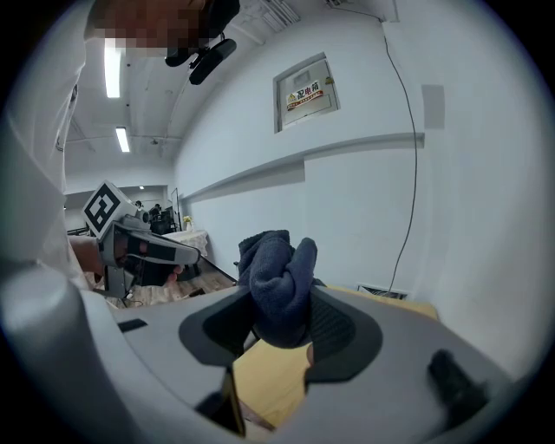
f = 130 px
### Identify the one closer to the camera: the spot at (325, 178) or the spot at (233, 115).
spot at (325, 178)

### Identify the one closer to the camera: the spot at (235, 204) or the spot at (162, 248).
spot at (162, 248)

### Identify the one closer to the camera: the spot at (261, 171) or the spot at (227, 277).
spot at (261, 171)

